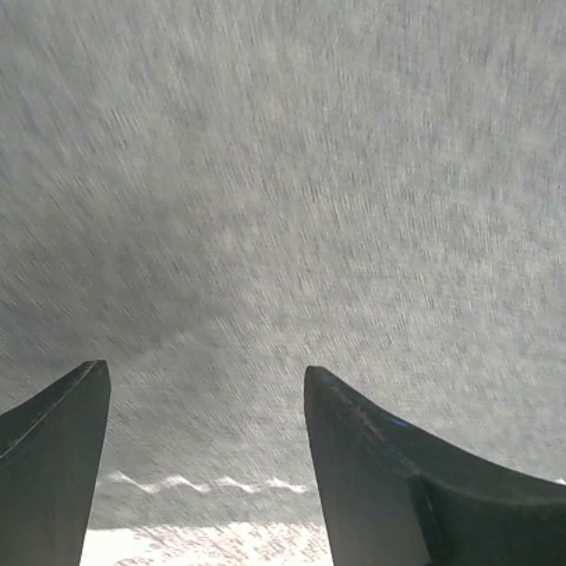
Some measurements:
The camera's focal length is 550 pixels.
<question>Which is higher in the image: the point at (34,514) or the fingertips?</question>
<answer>The fingertips</answer>
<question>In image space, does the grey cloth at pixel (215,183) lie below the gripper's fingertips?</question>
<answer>No</answer>
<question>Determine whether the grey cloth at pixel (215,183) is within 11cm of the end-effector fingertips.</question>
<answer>Yes</answer>
